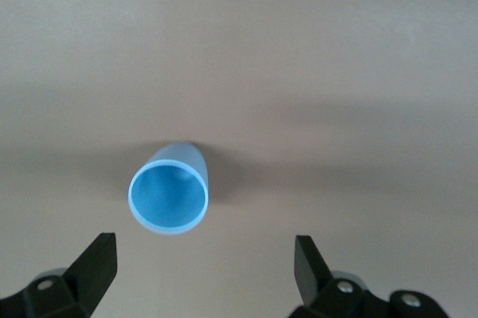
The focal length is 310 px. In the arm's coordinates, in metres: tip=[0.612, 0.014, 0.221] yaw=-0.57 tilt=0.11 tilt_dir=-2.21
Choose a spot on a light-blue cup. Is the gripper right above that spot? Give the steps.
Light-blue cup: at (169, 188)
Where the gripper would land: (219, 138)
Error right in the image: about -0.064 m
Error up in the image: about -0.060 m
Image right, in the arm's axes = (cos(yaw), sin(yaw)) = (cos(-0.57), sin(-0.57)) = (0.842, -0.540)
Image up, in the arm's axes = (-sin(yaw), cos(yaw)) = (0.540, 0.842)
Move = error right * image right + error up * image up = -0.064 * (0.842, -0.540) + (-0.060) * (0.540, 0.842) = (-0.086, -0.016) m
Target = tip + move = (0.612, 0.014) + (-0.086, -0.016) = (0.526, -0.002) m
Length of the move = sqrt((-0.086)^2 + (-0.016)^2) = 0.087 m
Lined up (within 0.02 m)? 0.087 >= 0.02, so no
